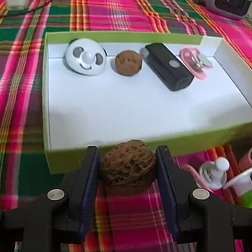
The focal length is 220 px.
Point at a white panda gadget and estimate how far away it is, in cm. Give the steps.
Pixel: (86, 58)
Opposite edges: (64, 53), (106, 60)
Size in the image = sqrt((106 - 64)**2 + (60 - 53)**2) = 43 px
True size ~ 4.5 cm
Depth = focal length * true size / size in the image = 220 * 4.5 / 43 = 23.0 cm
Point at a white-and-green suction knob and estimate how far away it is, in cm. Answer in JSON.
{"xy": [245, 188], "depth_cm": 14.7}
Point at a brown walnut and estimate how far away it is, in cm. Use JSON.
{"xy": [128, 167], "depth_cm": 10.5}
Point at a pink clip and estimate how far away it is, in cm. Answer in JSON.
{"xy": [194, 60], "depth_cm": 26.7}
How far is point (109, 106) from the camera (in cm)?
21.0
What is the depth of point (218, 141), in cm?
18.6
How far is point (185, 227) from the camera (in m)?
0.066
